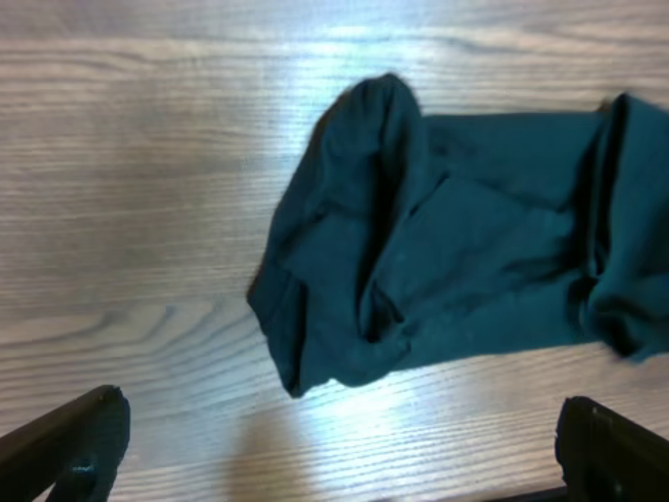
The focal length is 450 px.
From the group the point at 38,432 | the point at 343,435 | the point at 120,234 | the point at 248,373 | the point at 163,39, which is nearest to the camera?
the point at 38,432

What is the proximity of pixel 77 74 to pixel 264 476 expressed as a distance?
0.297 meters

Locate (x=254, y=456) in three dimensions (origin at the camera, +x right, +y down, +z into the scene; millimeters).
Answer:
(-59, 153, 336)

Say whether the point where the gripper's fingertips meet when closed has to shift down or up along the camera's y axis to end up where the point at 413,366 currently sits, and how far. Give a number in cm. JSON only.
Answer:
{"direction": "down", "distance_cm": 5.0}

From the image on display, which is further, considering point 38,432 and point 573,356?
point 573,356

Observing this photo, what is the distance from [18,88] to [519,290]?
0.338 metres

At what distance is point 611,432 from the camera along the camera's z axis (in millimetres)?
76

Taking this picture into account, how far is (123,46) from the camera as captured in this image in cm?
25.7

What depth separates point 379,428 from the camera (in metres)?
0.347

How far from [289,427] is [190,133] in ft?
0.710

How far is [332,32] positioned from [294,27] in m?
0.023

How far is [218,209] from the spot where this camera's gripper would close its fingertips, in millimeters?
215

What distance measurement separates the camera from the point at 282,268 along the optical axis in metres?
0.296

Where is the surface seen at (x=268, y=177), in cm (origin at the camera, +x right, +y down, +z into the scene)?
(-4.1, -4.6, 28.7)

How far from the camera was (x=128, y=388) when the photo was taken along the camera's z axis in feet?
1.011

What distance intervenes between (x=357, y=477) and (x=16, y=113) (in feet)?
1.108

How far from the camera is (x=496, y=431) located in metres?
0.364

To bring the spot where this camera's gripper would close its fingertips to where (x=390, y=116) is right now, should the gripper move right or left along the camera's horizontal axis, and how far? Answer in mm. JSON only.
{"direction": "right", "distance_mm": 33}

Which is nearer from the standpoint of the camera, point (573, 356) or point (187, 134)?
point (187, 134)

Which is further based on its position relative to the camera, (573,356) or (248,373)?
(573,356)

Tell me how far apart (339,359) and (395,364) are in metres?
0.043

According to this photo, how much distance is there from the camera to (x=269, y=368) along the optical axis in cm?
32.0

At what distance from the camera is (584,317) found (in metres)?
0.334

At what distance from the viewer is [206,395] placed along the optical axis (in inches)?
12.51

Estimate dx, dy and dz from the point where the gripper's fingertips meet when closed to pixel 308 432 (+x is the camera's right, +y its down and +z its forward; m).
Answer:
(-0.021, 0.102, 0.243)

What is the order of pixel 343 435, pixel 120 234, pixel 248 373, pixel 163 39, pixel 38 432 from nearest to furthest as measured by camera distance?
pixel 38 432
pixel 163 39
pixel 120 234
pixel 248 373
pixel 343 435

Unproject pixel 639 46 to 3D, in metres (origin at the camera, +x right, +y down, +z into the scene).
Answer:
(0.208, -0.139, 0.301)
